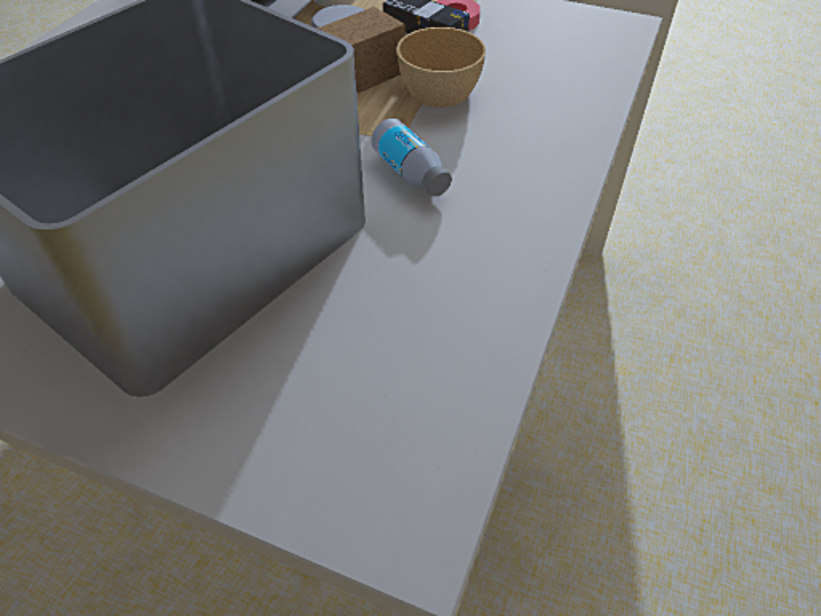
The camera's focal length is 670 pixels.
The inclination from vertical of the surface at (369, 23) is 90 deg.
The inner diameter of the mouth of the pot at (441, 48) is 0.10 meters.
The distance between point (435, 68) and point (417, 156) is 0.24 meters.
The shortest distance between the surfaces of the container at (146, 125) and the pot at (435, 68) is 0.18 meters.
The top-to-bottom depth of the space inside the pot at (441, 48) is 0.05 meters.
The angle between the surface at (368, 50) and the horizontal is 90 deg.
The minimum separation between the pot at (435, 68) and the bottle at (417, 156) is 0.07 meters.
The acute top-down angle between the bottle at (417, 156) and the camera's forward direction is 34 deg.
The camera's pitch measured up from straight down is 41 deg.
